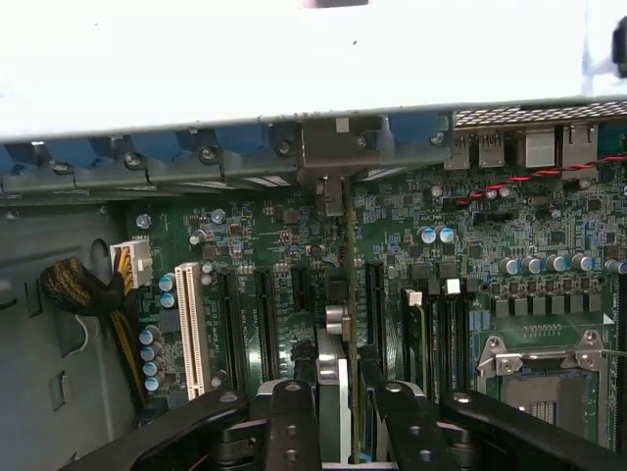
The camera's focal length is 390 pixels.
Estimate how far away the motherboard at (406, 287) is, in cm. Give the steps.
Actual size ≈ 26.9 cm
Edge pixels: (144, 287), (619, 287)
Size in the image = 619 - 144 = 475 px
Distance from the camera = focal length * actual size / size in the image = 390 * 26.9 / 475 = 22.1 cm
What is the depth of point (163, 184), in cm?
11.6
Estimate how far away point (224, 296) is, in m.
0.211
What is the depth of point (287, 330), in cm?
21.9
